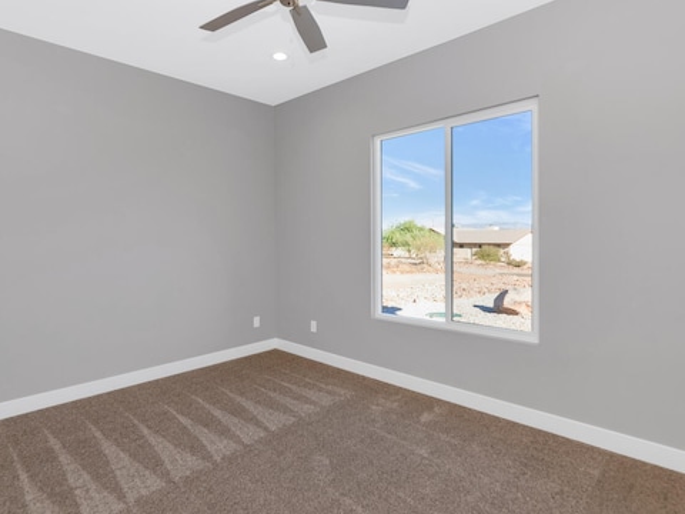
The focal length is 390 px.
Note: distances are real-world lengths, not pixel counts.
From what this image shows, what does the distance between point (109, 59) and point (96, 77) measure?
0.21 meters

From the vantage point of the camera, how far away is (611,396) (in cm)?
231

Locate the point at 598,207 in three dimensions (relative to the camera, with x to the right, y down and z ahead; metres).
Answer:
(1.59, -0.31, 2.32)

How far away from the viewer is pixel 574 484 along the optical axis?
2.01 metres

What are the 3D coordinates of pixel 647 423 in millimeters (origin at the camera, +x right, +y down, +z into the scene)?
(1769, 961, 2179)

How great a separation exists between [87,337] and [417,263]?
2857mm

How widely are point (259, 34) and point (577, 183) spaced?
2.51 m

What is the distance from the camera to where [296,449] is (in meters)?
2.48

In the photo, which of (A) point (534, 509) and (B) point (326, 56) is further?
(B) point (326, 56)

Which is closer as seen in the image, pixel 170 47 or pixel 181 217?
pixel 170 47

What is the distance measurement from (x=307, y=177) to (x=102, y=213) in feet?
6.25

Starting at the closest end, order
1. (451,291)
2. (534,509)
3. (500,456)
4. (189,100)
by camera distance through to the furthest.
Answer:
(534,509), (500,456), (451,291), (189,100)

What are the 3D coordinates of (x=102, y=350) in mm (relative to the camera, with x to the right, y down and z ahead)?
(-2028, 789, 3473)

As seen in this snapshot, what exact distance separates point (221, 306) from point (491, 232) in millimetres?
2816

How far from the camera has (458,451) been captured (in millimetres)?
2373

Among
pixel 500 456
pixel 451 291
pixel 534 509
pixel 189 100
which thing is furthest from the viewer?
pixel 189 100

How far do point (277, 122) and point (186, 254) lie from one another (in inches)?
72.3

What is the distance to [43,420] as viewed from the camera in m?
2.97

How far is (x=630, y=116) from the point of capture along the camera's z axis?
219 cm

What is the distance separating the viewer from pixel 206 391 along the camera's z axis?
3409 millimetres

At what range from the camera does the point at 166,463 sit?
2359mm

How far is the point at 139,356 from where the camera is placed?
3.68 meters

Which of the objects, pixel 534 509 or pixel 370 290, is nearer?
pixel 534 509
